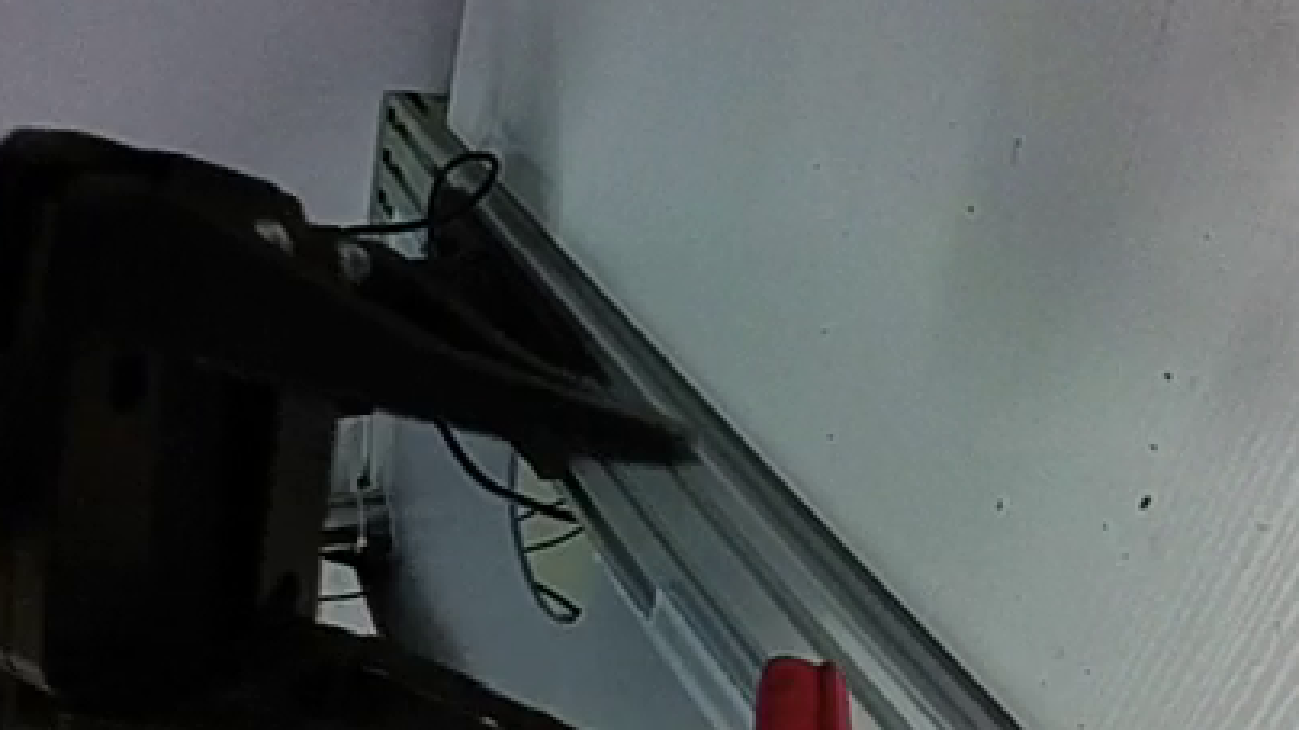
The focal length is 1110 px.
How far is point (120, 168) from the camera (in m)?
0.139
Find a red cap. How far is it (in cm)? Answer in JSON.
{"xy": [802, 699], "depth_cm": 15.6}
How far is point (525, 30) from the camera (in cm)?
53.2
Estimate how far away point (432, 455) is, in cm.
67.7
